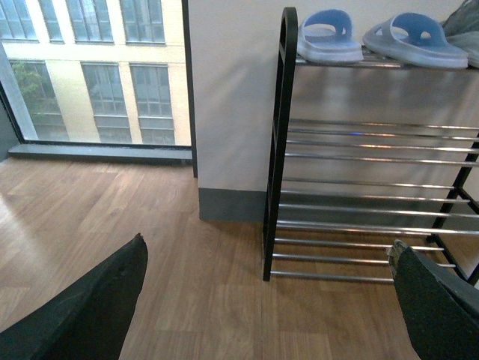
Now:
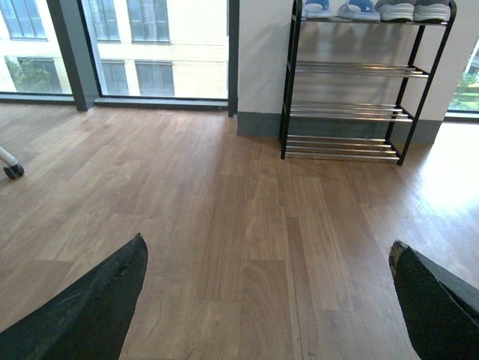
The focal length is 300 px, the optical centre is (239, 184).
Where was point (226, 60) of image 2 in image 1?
hidden
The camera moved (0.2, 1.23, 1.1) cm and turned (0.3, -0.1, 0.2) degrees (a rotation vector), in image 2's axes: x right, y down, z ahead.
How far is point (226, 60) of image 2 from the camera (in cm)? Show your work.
In image 1: hidden, so can't triangulate
Depth: about 175.4 cm
